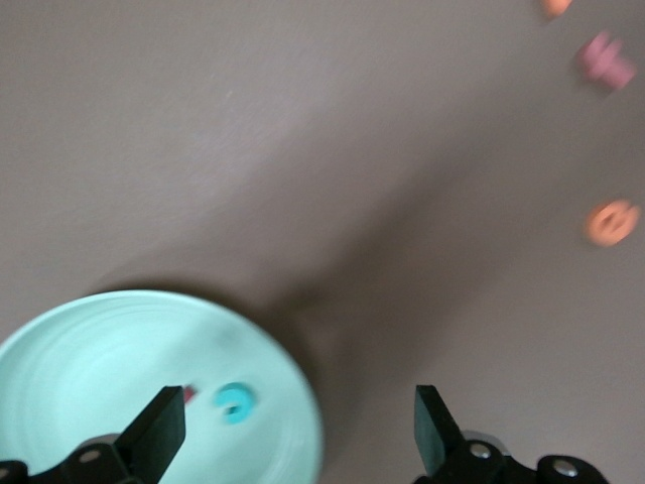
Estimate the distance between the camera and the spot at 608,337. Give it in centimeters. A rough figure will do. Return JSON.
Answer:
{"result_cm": 27}
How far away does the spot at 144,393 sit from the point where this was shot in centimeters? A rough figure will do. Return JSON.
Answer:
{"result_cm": 24}
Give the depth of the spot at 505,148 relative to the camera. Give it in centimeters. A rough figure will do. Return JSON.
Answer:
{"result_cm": 23}
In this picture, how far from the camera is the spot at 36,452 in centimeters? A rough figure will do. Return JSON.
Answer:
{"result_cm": 24}
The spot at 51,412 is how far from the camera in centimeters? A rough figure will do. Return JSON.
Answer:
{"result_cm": 24}
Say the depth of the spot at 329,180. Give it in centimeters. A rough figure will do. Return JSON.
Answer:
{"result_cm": 23}
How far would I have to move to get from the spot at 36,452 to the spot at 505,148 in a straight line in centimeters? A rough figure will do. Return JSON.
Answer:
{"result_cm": 34}
